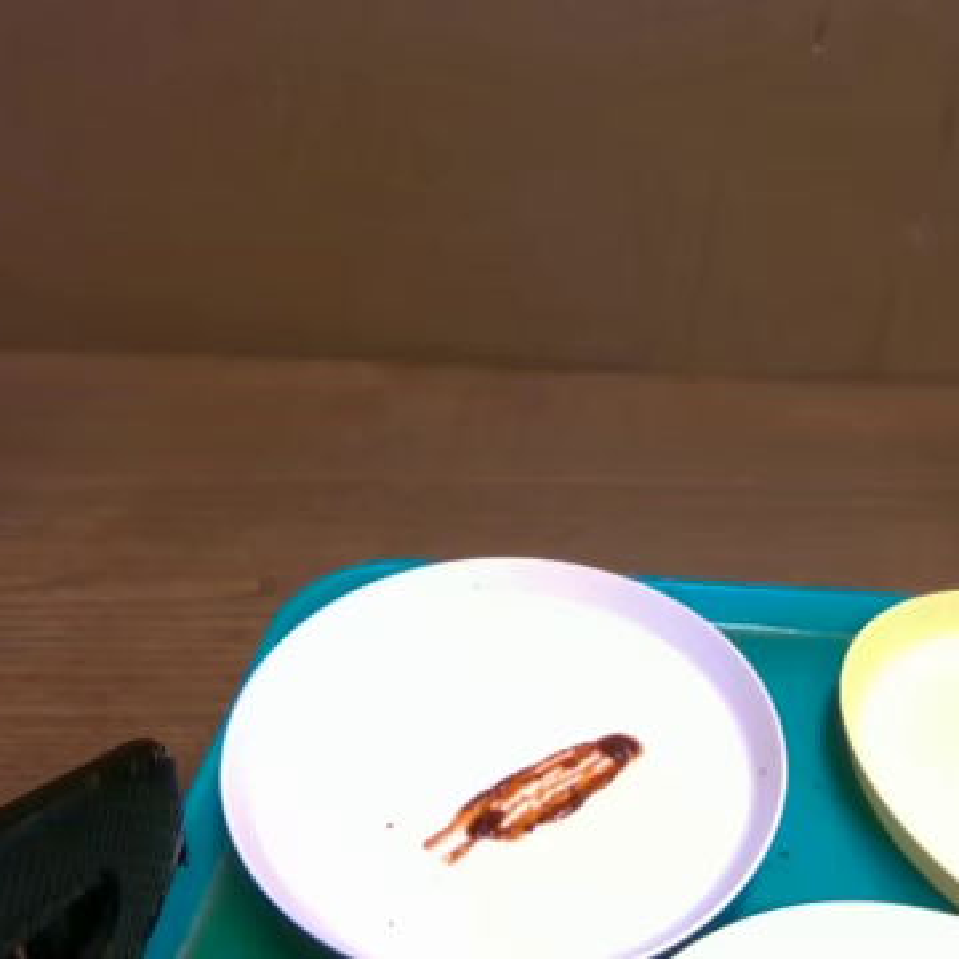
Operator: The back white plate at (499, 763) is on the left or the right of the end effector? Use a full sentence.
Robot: To bring the tool in line with the back white plate at (499, 763), nudge it left.
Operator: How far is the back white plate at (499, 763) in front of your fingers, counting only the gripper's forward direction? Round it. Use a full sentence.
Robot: The approach depth from the fingertips to the back white plate at (499, 763) is about 0.16 m.
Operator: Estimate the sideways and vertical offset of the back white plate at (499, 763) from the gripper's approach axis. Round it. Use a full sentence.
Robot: The gripper should go 0.03 m to the left and 0.15 m down.
